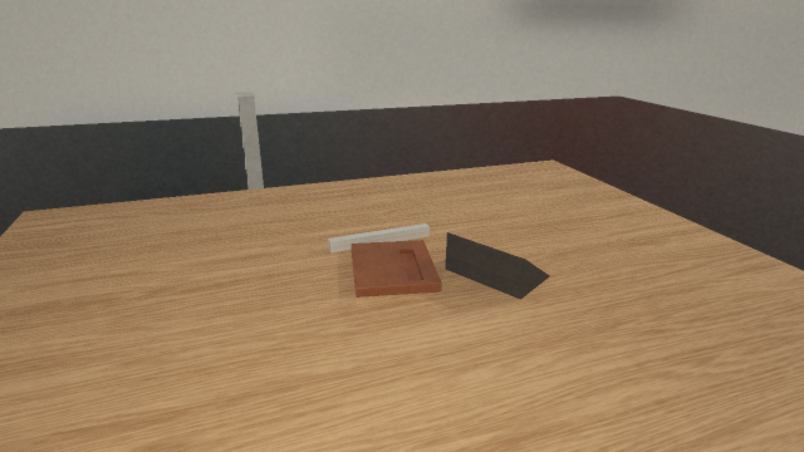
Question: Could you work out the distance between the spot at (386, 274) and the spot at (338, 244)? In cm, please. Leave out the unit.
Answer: 10.2

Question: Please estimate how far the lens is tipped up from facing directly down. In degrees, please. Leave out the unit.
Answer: 67

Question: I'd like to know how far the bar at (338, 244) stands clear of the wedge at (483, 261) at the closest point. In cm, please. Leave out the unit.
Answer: 7.3

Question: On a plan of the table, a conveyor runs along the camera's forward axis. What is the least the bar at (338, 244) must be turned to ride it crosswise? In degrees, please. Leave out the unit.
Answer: 22

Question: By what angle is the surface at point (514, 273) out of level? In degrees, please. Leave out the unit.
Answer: 90

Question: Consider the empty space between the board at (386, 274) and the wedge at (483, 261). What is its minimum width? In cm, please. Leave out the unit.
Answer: 1.6

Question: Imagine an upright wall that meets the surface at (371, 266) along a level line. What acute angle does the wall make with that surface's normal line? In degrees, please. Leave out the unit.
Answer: 0

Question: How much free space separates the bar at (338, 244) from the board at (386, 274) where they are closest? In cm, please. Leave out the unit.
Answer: 0.5

